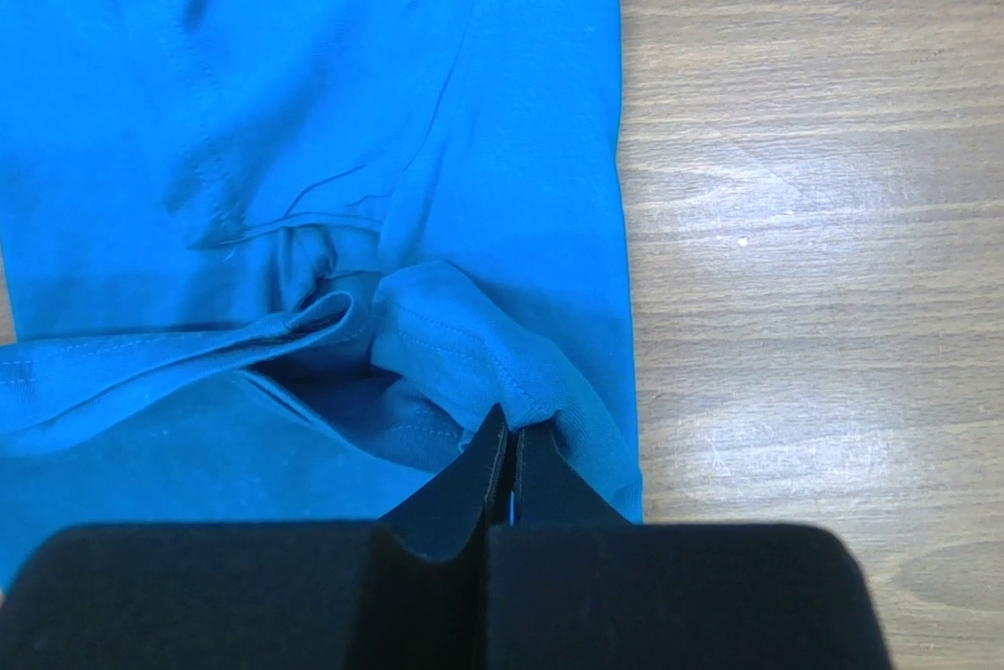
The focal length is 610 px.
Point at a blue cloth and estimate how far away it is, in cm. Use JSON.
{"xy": [304, 175], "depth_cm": 19.5}
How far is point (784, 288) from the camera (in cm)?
20.0
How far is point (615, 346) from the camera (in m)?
0.20
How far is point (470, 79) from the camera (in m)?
0.19
